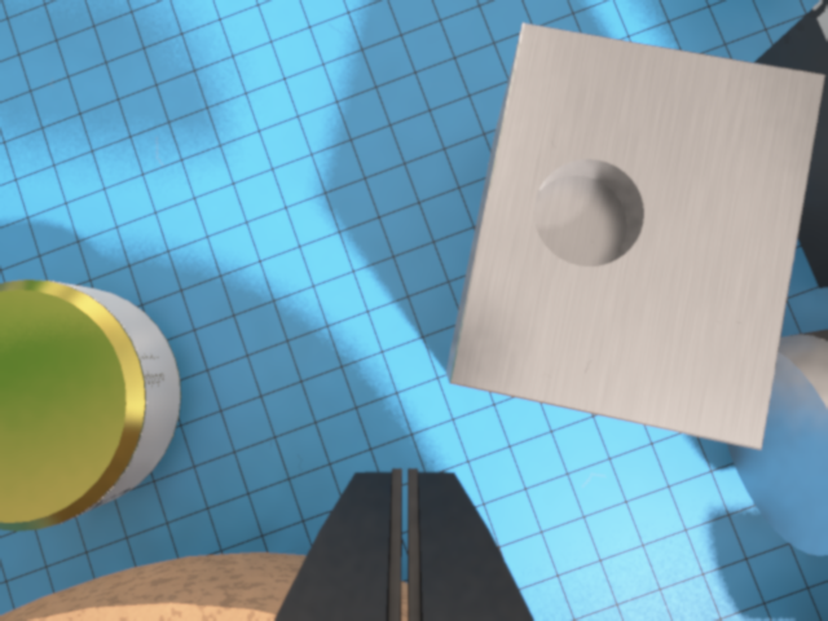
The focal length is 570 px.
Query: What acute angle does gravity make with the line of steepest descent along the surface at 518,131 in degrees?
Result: 90
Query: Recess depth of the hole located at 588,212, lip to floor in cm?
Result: 1.4
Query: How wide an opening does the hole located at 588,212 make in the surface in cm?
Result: 2.8
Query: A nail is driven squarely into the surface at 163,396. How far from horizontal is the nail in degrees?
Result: 0
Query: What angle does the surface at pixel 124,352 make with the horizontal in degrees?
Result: 45
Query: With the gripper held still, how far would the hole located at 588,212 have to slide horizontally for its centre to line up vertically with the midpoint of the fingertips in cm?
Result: 7.4
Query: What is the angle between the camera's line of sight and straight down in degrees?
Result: 5
